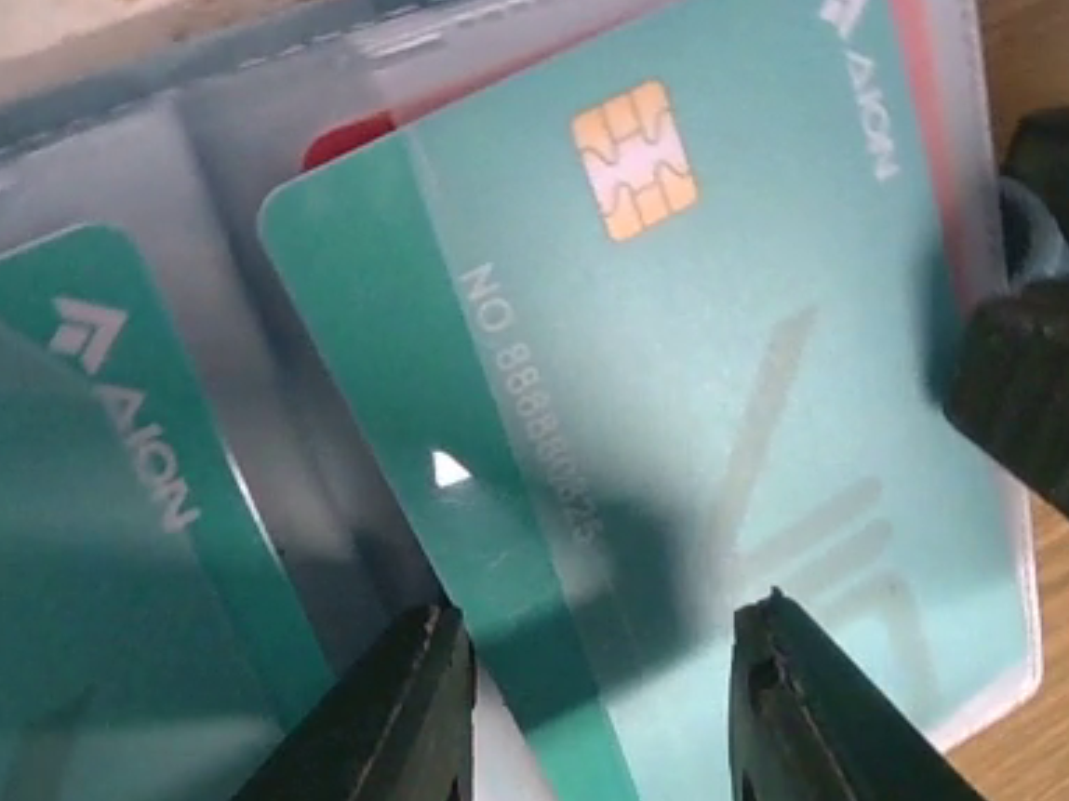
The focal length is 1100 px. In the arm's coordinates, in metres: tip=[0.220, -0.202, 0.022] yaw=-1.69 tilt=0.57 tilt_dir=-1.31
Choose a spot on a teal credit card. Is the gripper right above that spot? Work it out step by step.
Teal credit card: at (632, 313)
Going straight down, the gripper lands at: (596, 664)
Error right in the picture ≈ 0.003 m
Error up in the picture ≈ 0.032 m
Picture right, in the arm's axes = (cos(yaw), sin(yaw)) = (cos(-1.69), sin(-1.69)) = (-0.119, -0.993)
Picture up, in the arm's axes = (-sin(yaw), cos(yaw)) = (0.993, -0.119)
Move = error right * picture right + error up * picture up = 0.003 * (-0.119, -0.993) + 0.032 * (0.993, -0.119) = (0.031, -0.007) m
Goal = tip + move = (0.220, -0.202) + (0.031, -0.007) = (0.251, -0.209) m
Distance to move = sqrt(0.031^2 + (-0.007)^2) = 0.032 m
Lined up (within 0.02 m)? 0.032 >= 0.02, so no
